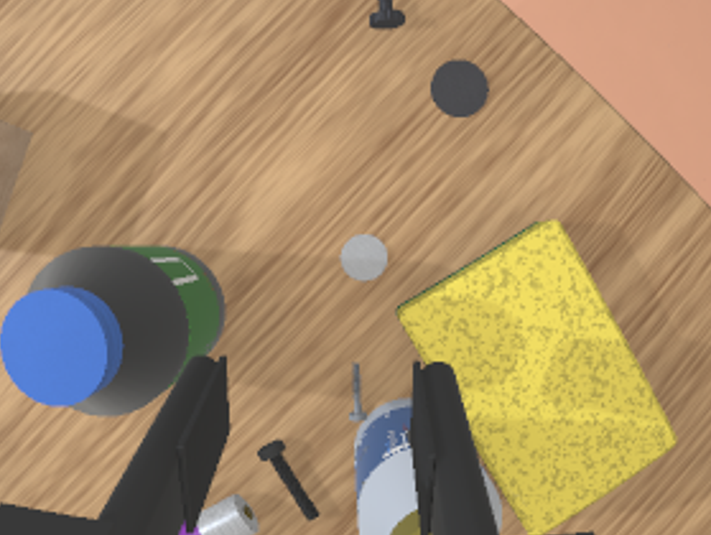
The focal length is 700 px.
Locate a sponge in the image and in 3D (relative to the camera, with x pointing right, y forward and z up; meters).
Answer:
(541, 375), at (0.069, 0.257, -0.042)

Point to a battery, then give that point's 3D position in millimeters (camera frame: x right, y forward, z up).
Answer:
(212, 533), at (-55, 264, -107)

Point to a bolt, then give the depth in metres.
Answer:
(289,477), 0.274 metres

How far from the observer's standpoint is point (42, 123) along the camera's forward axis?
0.275 meters

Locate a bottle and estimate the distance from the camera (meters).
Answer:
(398, 508), 0.188 meters

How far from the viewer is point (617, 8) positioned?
3.864 feet

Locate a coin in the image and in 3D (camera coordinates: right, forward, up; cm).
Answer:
(363, 258), at (0.3, 27.7, 0.4)

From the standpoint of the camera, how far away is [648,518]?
0.286m

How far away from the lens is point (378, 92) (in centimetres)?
27.7

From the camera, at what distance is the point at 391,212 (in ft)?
0.915

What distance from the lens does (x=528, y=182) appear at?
0.280 metres

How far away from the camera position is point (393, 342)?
0.281m
